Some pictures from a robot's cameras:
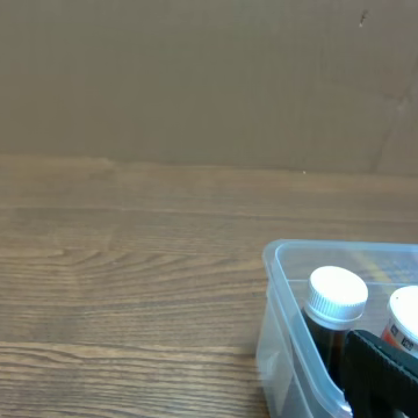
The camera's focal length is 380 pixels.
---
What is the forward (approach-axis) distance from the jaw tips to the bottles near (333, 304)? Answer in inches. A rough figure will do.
3 inches
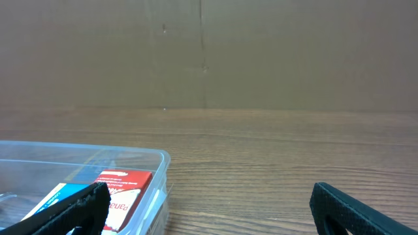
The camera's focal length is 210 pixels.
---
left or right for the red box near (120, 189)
left
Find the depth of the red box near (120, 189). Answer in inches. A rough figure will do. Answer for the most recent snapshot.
10 inches
